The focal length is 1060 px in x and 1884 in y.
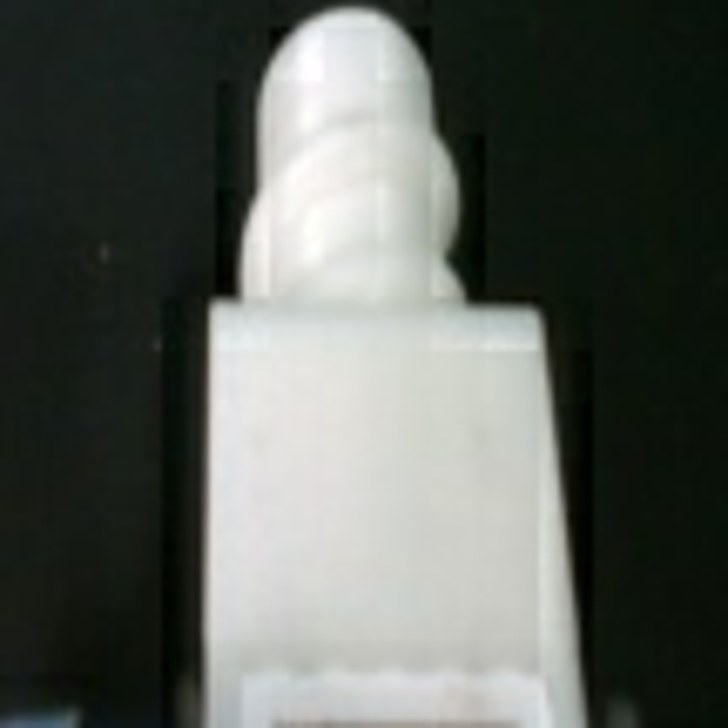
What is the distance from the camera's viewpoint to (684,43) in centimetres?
14.9

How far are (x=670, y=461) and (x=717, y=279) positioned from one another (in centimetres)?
1.8

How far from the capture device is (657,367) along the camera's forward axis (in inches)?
5.17

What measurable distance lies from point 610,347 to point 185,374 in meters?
0.051

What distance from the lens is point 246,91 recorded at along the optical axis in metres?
0.137

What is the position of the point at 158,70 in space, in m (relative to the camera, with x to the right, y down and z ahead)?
(-0.027, -0.021, 0.136)

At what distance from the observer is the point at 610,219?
0.138m

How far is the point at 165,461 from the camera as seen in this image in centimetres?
11.9

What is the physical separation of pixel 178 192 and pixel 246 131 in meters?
0.010

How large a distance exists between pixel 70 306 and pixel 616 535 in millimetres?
65

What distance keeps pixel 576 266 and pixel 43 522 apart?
66 mm

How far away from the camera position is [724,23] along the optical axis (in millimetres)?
151

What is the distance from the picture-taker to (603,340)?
132 mm

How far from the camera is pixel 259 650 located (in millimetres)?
74

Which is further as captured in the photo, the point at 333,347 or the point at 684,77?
the point at 684,77

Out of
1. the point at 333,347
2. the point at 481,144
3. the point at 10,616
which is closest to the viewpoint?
the point at 333,347

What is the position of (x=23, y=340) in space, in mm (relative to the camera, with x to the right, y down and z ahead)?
(-39, -2, 122)

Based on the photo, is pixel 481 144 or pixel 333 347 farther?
pixel 481 144

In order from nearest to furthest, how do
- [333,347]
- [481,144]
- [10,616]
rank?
[333,347], [10,616], [481,144]

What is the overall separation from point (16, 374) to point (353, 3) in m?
0.053

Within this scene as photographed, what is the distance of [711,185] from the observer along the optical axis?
0.141m

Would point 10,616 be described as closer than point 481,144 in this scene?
Yes

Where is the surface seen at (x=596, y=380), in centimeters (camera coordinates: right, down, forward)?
(2.8, 0.1, 13.0)
